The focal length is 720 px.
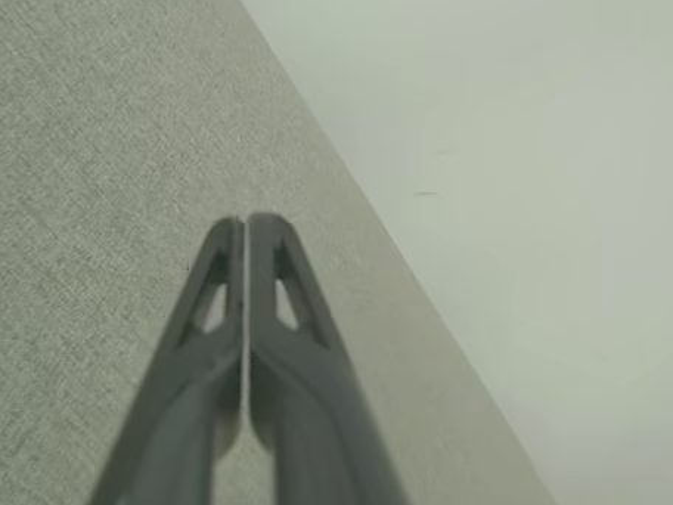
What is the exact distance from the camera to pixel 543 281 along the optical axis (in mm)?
744

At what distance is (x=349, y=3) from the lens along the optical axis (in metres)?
0.598

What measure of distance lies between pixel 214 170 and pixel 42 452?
17.5 cm

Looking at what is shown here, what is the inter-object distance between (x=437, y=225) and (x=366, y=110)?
13.8 cm

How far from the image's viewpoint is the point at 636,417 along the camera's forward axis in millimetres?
838

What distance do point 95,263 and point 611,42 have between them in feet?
1.716

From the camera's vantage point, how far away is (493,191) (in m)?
0.692

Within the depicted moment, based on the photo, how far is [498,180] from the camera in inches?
27.00

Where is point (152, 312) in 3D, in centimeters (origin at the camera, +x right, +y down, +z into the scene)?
(-6.6, 2.2, 25.1)

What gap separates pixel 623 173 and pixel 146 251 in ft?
1.762

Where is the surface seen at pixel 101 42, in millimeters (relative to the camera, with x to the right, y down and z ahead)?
(-98, -88, 287)

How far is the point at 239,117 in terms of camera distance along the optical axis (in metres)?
0.390

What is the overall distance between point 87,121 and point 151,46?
8.6 cm

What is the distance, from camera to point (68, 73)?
0.844 ft

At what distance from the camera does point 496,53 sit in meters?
0.623

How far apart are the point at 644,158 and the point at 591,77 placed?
0.313ft

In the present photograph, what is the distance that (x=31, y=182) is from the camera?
21.8 cm

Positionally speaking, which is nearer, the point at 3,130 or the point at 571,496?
the point at 3,130

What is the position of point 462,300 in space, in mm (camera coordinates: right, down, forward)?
(126, 48, 759)
